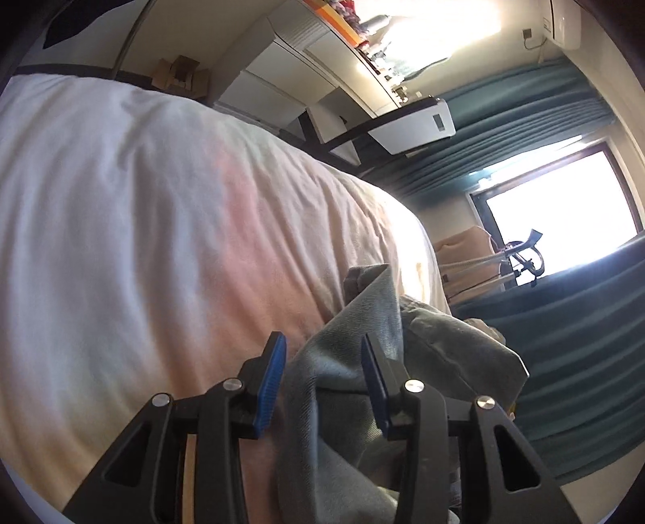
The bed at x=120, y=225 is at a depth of 9cm.
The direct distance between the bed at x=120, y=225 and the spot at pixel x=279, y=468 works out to 15cm.
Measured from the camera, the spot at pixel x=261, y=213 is 16cm away.
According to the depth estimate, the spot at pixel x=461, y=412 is 7cm from the camera.
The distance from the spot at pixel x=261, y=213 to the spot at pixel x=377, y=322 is 11cm.
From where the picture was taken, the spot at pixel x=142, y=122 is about 11cm away.
